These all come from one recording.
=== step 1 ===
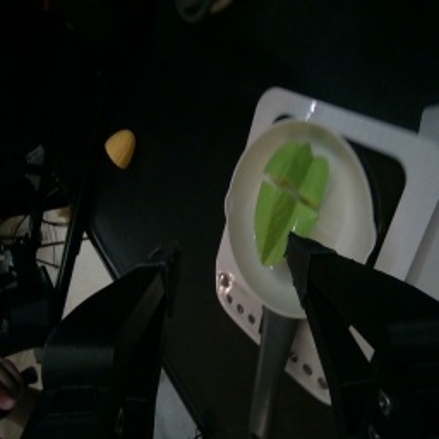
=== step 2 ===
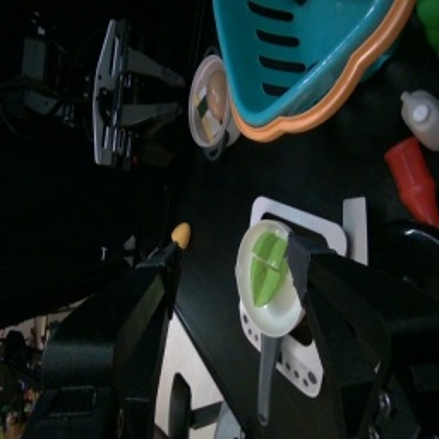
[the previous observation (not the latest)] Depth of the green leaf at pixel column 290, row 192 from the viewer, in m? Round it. About 0.21 m.
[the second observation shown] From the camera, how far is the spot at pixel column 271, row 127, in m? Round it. About 0.27 m.
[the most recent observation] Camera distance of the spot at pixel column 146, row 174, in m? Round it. About 0.73 m.
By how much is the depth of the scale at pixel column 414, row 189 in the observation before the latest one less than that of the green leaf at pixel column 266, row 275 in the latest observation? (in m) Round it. 0.17 m.
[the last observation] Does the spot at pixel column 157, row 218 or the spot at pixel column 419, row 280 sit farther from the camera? The spot at pixel column 157, row 218.
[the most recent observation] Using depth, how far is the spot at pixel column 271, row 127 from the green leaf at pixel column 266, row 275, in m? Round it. About 0.16 m.
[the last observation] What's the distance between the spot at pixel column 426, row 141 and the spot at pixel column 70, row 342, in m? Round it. About 0.29 m.
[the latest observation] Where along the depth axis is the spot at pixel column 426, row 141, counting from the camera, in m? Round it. About 0.24 m.
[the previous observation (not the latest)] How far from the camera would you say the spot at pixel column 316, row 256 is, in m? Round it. About 0.11 m.
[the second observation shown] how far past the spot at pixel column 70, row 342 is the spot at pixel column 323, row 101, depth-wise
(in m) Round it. About 0.16 m.
